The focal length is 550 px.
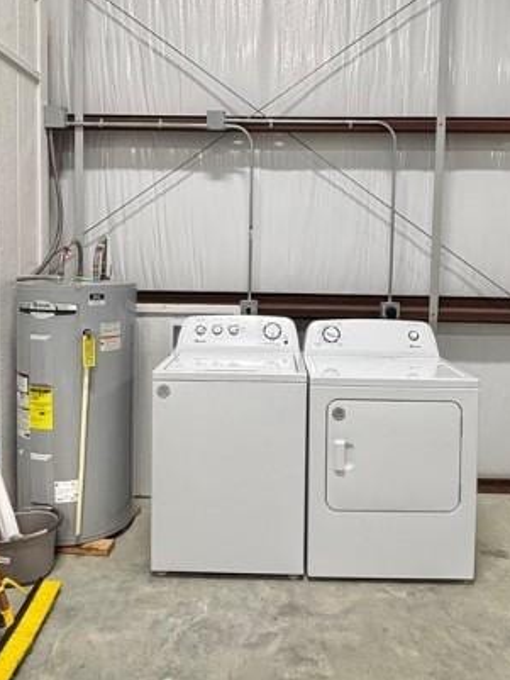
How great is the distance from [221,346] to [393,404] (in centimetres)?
81

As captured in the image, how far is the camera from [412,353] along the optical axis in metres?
2.49

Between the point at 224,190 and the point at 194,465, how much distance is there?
1.43m

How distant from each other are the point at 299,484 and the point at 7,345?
138 centimetres

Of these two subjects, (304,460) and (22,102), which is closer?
(304,460)

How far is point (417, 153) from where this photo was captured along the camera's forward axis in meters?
2.76

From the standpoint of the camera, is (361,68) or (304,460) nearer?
(304,460)

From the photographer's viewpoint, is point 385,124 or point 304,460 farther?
point 385,124

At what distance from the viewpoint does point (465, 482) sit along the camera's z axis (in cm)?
208

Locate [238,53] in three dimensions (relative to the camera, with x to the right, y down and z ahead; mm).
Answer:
(-86, -1471, 2702)

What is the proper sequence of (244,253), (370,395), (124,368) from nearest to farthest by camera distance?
(370,395)
(124,368)
(244,253)

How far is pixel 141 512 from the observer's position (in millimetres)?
2723

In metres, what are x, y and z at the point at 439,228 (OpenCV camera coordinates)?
(0.93, -0.57, 2.73)

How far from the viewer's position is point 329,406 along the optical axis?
2.06m

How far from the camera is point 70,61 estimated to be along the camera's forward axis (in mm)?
2734

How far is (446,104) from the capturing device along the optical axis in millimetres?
2633

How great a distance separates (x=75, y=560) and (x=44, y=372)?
759mm

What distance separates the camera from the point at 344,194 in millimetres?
2808

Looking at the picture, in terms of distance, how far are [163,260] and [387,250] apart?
117cm

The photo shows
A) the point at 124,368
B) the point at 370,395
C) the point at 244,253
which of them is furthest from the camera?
the point at 244,253

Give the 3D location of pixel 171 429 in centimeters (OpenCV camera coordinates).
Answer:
(-30, 32, 207)

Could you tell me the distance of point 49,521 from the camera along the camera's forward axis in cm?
228

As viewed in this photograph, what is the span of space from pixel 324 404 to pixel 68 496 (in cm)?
111
